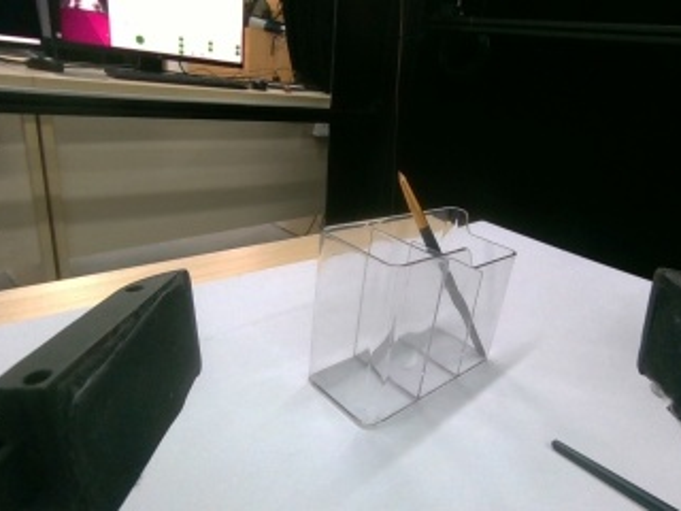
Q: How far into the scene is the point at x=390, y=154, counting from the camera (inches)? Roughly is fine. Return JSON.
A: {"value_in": 60}
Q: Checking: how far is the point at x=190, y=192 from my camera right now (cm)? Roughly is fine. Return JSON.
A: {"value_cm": 160}
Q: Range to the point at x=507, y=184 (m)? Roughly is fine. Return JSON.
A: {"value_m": 1.32}
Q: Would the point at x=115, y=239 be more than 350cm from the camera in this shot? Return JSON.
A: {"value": false}
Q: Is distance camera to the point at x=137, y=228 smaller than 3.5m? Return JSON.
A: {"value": true}
